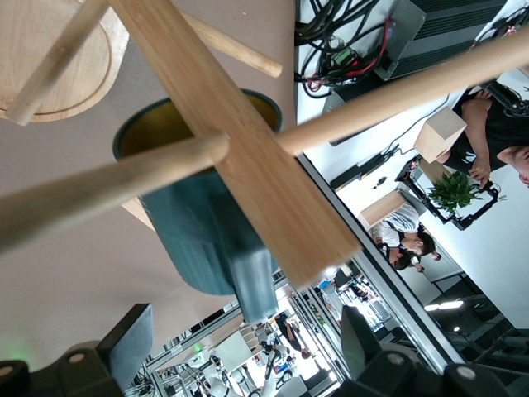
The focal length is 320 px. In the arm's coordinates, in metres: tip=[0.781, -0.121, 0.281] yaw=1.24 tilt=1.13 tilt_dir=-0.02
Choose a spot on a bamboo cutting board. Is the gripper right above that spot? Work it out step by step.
Bamboo cutting board: at (31, 24)
Going straight down, the gripper lands at: (247, 323)
Gap right in the image ~ -0.024 m
Gap up in the image ~ 0.013 m
Image right, in the arm's axes = (cos(yaw), sin(yaw)) = (cos(1.24), sin(1.24)) = (0.325, 0.946)
Image up, in the arm's axes = (-sin(yaw), cos(yaw)) = (-0.946, 0.325)
Move = gap right * image right + gap up * image up = -0.024 * (0.325, 0.946) + 0.013 * (-0.946, 0.325) = (-0.020, -0.018) m
New position = tip + move = (0.781, -0.121) + (-0.020, -0.018) = (0.761, -0.139) m
Length of the move = sqrt((-0.020)**2 + (-0.018)**2) = 0.027 m
Lined up (within 0.02 m)? 0.027 >= 0.02, so no
